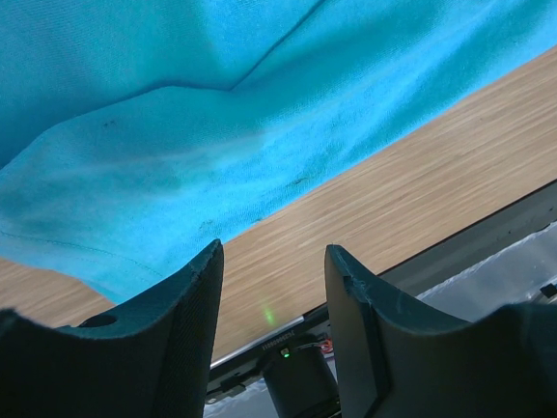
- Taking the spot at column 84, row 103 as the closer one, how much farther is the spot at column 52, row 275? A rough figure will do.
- 6 cm
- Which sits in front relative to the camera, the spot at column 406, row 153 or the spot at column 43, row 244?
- The spot at column 43, row 244
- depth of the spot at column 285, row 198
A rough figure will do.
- 20 cm
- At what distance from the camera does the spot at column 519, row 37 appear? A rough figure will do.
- 17 cm
